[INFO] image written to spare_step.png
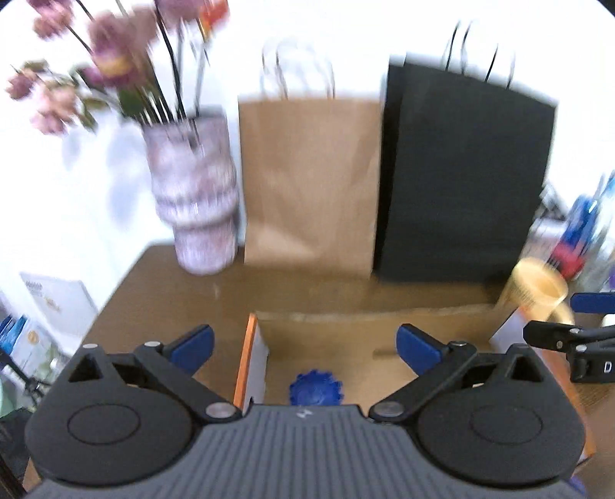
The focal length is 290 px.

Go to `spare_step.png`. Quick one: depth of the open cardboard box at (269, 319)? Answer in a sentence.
Along the camera's viewing axis, the open cardboard box at (269, 319) is 290 mm out.
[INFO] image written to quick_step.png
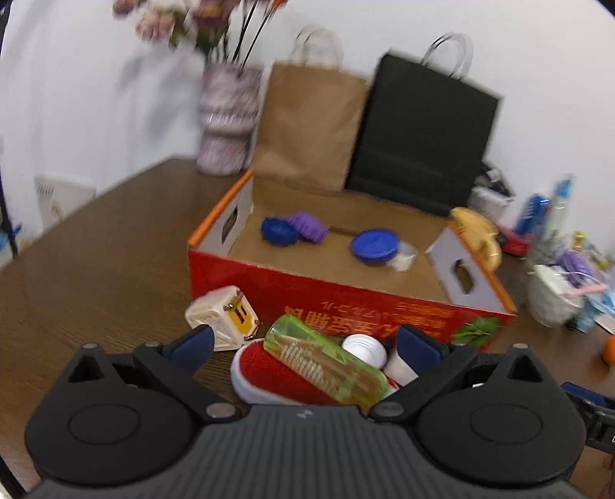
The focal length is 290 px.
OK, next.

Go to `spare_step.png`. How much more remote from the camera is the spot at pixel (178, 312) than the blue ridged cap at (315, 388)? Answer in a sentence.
Along the depth axis, the spot at pixel (178, 312) lies beyond the blue ridged cap at (315, 388) by 110 mm.
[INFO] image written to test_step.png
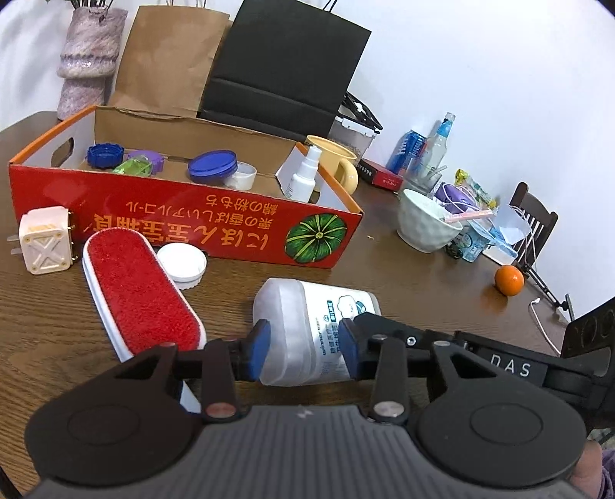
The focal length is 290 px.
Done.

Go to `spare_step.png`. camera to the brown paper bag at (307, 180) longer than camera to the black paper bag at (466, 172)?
yep
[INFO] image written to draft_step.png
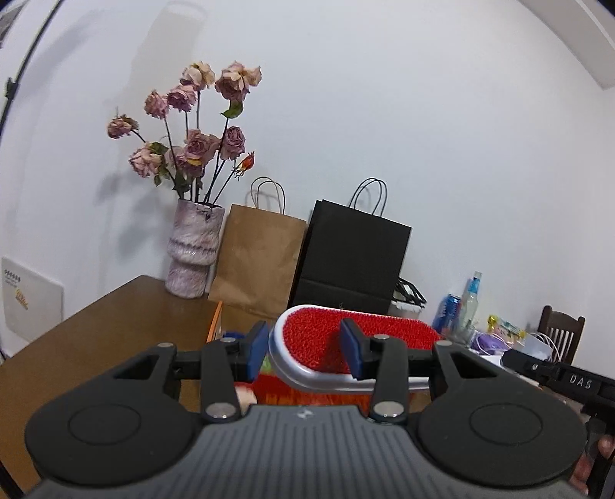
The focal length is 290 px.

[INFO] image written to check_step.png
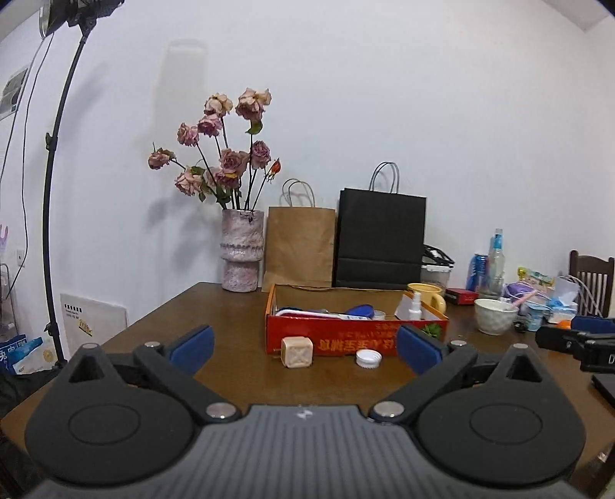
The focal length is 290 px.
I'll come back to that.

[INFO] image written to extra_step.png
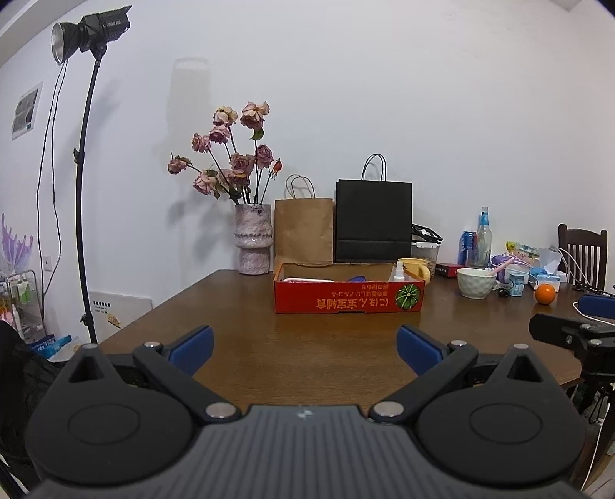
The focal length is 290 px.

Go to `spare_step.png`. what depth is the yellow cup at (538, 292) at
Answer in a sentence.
The camera is separated from the yellow cup at (538, 292) by 300 mm.
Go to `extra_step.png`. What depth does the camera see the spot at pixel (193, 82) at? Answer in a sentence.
The depth of the spot at pixel (193, 82) is 978 mm.
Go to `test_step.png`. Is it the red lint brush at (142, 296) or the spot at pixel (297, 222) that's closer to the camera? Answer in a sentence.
Looking at the red lint brush at (142, 296) and the spot at pixel (297, 222), what sits nearer the lens is the red lint brush at (142, 296).
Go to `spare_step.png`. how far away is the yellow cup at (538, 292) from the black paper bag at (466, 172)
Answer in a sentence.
From the black paper bag at (466, 172) to the yellow cup at (538, 292) it is 198 mm.
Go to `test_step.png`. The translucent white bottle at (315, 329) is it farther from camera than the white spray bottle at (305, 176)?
nope
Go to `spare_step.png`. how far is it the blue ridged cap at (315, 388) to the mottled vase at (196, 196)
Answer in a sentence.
The real-world distance between the blue ridged cap at (315, 388) and the mottled vase at (196, 196) is approximately 282 mm.
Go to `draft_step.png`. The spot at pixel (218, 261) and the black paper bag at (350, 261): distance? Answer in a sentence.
The 3D distance between the spot at pixel (218, 261) and the black paper bag at (350, 261) comes to 353 mm.
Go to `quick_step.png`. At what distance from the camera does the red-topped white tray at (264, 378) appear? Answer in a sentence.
The estimated depth of the red-topped white tray at (264, 378) from the camera is 186 mm.
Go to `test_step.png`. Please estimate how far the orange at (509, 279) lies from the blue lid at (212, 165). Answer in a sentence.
The distance of the orange at (509, 279) from the blue lid at (212, 165) is about 538 mm.
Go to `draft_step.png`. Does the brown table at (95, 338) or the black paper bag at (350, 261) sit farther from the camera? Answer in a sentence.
Between the black paper bag at (350, 261) and the brown table at (95, 338), the one that lies farther from the camera is the black paper bag.
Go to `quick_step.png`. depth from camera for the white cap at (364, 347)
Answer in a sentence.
The white cap at (364, 347) sits 244 mm from the camera.
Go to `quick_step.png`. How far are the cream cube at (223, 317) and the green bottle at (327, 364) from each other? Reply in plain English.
Straight-line distance, the cream cube at (223, 317) to the green bottle at (327, 364): 81 mm.
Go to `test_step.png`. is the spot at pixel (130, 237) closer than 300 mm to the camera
yep
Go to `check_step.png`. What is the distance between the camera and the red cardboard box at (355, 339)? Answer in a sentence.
Relative to the camera, the red cardboard box at (355, 339) sits at a depth of 460 mm.
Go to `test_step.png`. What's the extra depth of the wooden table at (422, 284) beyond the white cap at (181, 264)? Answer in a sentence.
Along the depth axis, the wooden table at (422, 284) lies beyond the white cap at (181, 264) by 158 mm.
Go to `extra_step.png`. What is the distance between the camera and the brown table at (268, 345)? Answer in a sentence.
The depth of the brown table at (268, 345) is 448 mm.
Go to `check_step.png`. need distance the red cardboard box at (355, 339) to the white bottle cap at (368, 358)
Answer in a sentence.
The direct distance between the red cardboard box at (355, 339) and the white bottle cap at (368, 358) works out to 43 mm.
